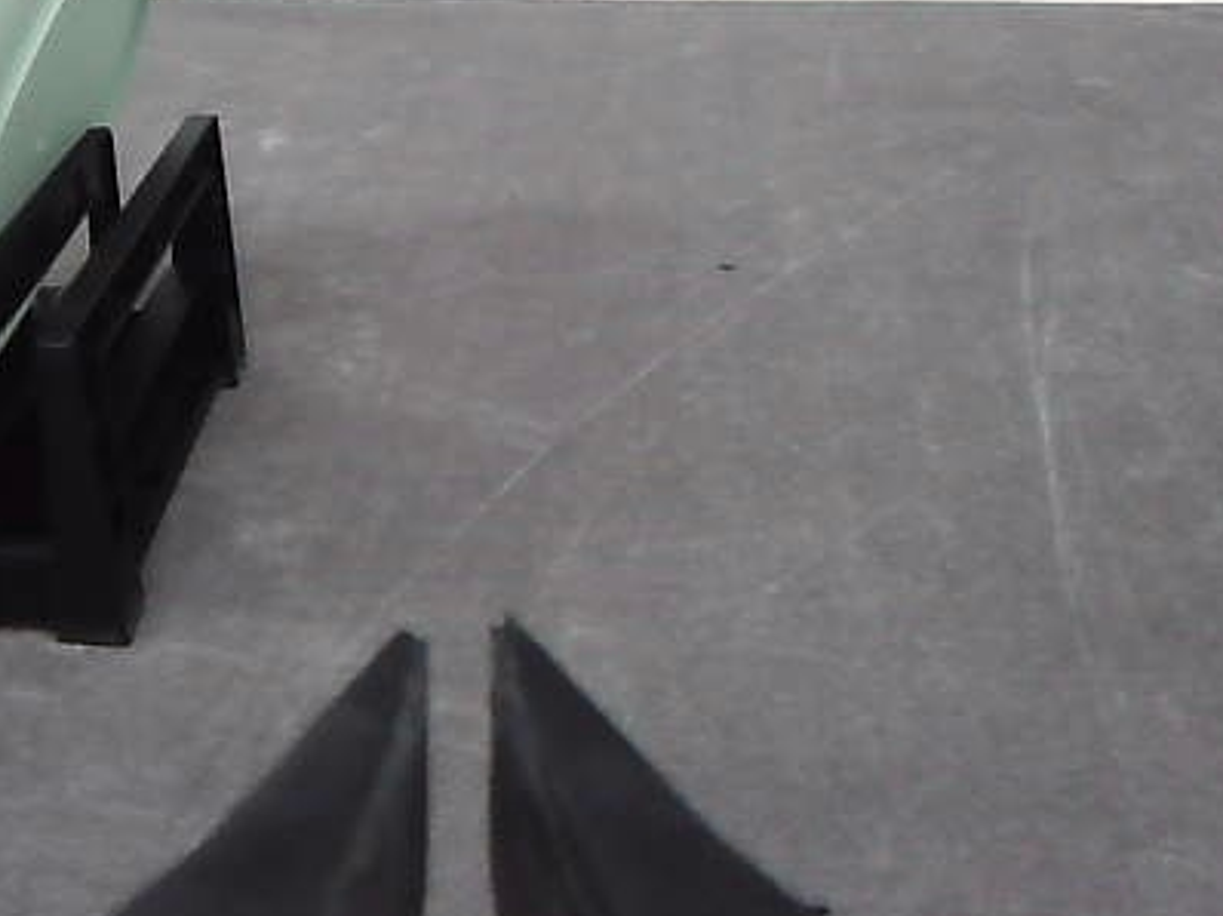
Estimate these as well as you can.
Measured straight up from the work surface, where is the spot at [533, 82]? 0.0 cm
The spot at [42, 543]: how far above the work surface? 2.1 cm
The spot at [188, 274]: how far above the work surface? 4.2 cm
